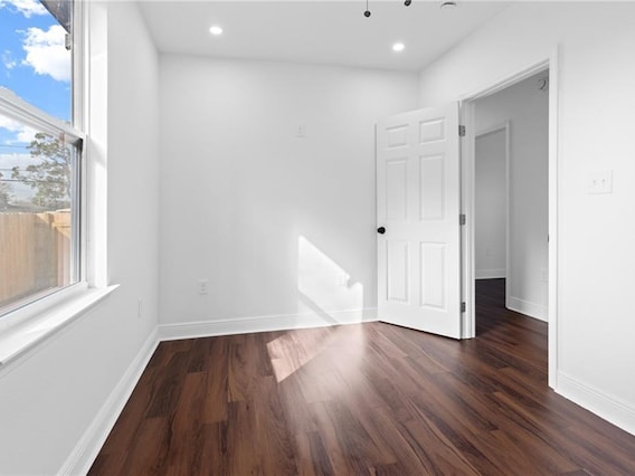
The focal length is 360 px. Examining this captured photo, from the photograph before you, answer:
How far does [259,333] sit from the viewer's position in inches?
132

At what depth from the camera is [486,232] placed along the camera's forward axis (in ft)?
19.6

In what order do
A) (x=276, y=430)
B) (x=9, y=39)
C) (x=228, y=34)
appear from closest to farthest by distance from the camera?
1. (x=9, y=39)
2. (x=276, y=430)
3. (x=228, y=34)

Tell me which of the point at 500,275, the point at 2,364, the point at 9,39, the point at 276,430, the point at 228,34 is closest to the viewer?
the point at 2,364

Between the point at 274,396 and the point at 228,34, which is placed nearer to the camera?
the point at 274,396

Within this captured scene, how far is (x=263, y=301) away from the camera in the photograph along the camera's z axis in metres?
3.43

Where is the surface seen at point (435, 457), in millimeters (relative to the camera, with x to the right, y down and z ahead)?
(532, 992, 1605)

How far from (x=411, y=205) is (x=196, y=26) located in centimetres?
238

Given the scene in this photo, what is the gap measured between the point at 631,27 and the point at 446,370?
7.30ft

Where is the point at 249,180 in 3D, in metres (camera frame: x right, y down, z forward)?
(-0.64, -0.55, 3.38)

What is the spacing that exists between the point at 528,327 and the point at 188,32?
403cm

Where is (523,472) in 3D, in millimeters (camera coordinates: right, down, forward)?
(876, 995, 1512)

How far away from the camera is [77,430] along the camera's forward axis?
147 cm

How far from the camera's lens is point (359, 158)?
3.64 meters

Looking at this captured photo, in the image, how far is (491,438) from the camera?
173cm

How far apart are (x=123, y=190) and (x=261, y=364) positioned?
1.52 meters

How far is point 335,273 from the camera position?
3.60 m

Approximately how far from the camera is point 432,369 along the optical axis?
8.28ft

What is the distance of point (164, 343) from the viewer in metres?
3.09

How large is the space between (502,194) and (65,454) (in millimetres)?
6331

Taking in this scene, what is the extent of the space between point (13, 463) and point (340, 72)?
143 inches

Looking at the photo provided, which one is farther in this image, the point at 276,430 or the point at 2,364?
the point at 276,430
